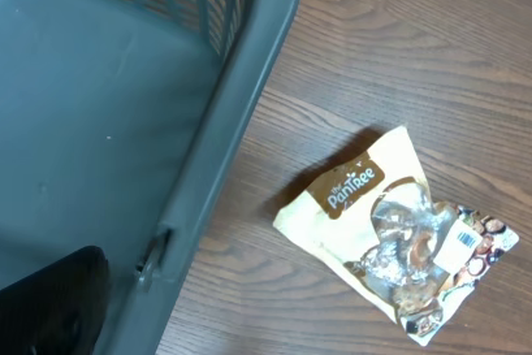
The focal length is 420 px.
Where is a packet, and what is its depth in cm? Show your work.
Pixel: (411, 249)
Edges: (332, 170), (470, 292)
Size in the image = √((470 - 332)² + (292 - 170)²) = 184 px
True size ≈ 19.6 cm
Depth = focal length · true size / size in the image = 420 · 19.6 / 184 = 44.7 cm
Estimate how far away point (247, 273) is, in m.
0.419
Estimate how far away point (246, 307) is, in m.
0.417
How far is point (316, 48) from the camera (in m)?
0.445
